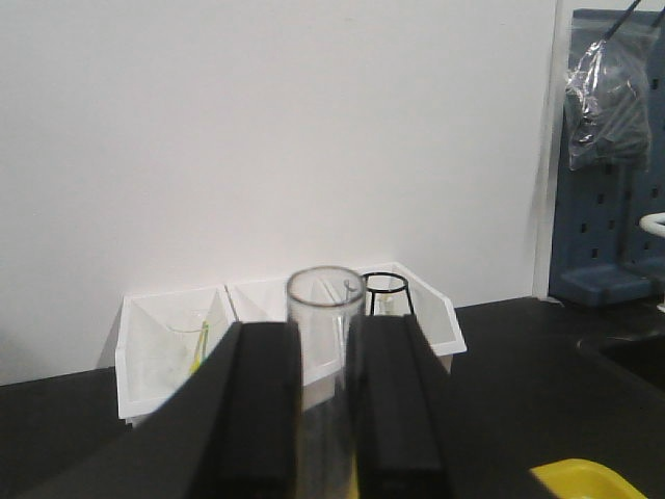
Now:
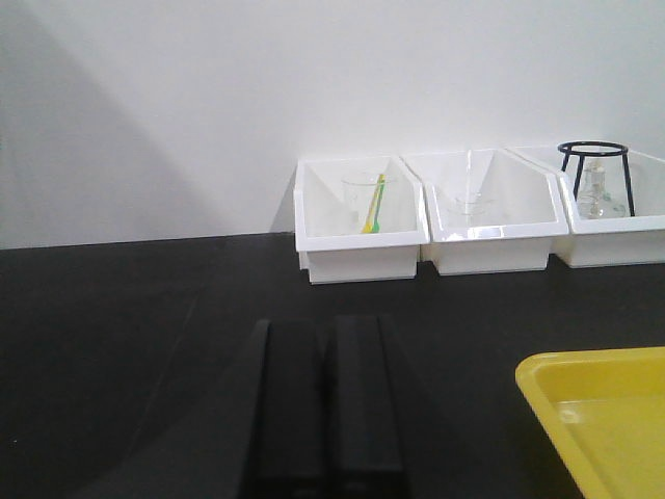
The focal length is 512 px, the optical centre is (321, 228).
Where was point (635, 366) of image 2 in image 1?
out of view
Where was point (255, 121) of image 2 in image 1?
[76, 263]
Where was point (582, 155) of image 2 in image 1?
[373, 292]
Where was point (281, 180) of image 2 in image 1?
[106, 317]
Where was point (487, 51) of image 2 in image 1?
[297, 194]
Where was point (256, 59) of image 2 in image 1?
[75, 207]
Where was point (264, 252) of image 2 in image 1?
[89, 399]
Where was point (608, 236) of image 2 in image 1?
hidden
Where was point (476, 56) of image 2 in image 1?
[288, 199]
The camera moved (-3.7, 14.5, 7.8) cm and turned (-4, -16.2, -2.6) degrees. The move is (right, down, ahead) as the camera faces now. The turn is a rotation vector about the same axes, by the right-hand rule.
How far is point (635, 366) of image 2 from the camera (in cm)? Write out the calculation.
Same point in image 1: out of view, so can't triangulate
Depth ≈ 39.3 cm
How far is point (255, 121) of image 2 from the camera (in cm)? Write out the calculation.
Same point in image 1: (76, 263)
Lens distortion: small
With the camera's turn undone = (76, 263) rotated by (4, 16.2, 2.6) degrees = (236, 218)
Shift in y = 218 - 121 = 97 px
Pixels from centre = 218 - 228 = -10 px
Depth = (focal length * move down - pixels from centre * move ahead) / shift = (512 * 14.5 - (-10) * 7.8) / 97 = (7424 - (-78)) / 97 = 7502 / 97 = 77.3 cm
